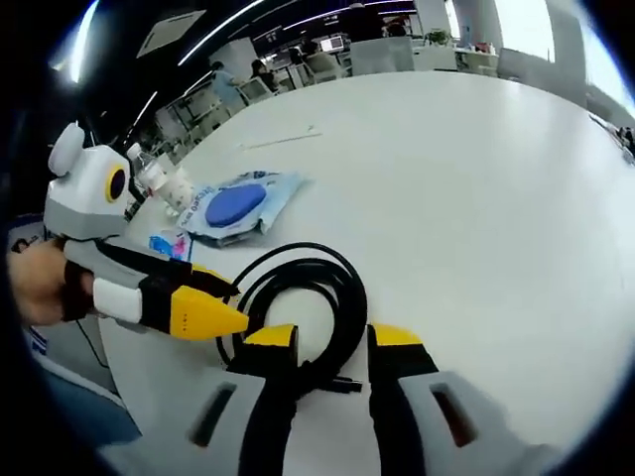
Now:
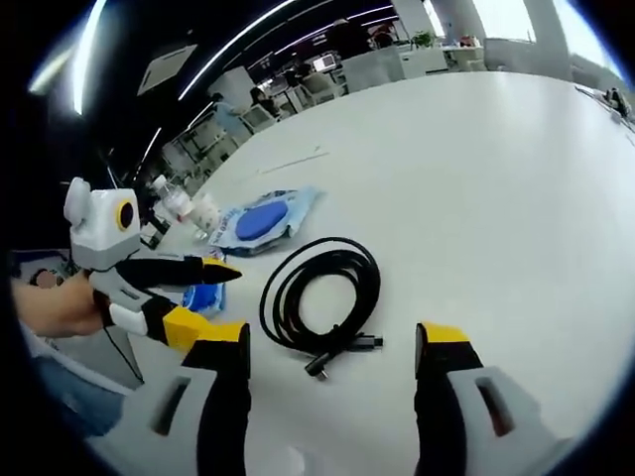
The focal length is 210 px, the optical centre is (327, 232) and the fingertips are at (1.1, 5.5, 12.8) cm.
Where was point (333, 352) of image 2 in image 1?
[301, 391]
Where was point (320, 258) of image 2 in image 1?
[294, 266]
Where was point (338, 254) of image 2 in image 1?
[315, 264]
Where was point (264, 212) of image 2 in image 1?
[239, 195]
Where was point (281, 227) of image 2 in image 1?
[253, 218]
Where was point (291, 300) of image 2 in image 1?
[255, 314]
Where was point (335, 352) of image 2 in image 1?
[307, 390]
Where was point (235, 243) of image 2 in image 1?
[203, 229]
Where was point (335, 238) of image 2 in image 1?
[313, 244]
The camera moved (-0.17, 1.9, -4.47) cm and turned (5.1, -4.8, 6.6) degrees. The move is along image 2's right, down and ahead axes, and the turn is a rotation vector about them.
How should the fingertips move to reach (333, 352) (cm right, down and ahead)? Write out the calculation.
Match in image 1: (301, 391)
Lens distortion: too large to triangulate
Depth by eye: about 14.0 cm
Right of the camera: about 0.5 cm
Down from the camera: about 9.1 cm
From the fingertips = (right, down, depth) - fingertips = (0.5, 9.1, 14.0) - (1.1, 5.5, 12.8) = (-0.6, 3.6, 1.2) cm
Would closing now pinch that exact spot? no
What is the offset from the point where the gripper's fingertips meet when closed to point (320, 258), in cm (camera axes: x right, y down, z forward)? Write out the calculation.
Match in image 1: (294, 266)
Lens distortion: small
Without the rotation = (294, 266) rotated by (-5.1, 4.8, -6.6) degrees = (317, 288)
Parallax in y = 288 - 258 = 30 px
Pixels from centre = 288 - 232 = 56 px
Depth = (focal length * move down - pixels from centre * move ahead) / parallax = (210 * 1.9 - 56 * (-4.47)) / 30 = (399 - (-250.32)) / 30 = 649.32 / 30 = 21.6 cm
Right of the camera = (x - centre x) * depth / focal length = (320 - 327) * 21.6 / 210 = -0.7 cm
Down from the camera = (y - centre y) * depth / focal length = (258 - 232) * 21.6 / 210 = 2.7 cm
From the fingertips = (right, down, depth) - fingertips = (-0.7, 2.7, 21.6) - (1.1, 5.5, 12.8) = (-1.8, -2.8, 8.8) cm
Would closing now pinch that exact spot? no
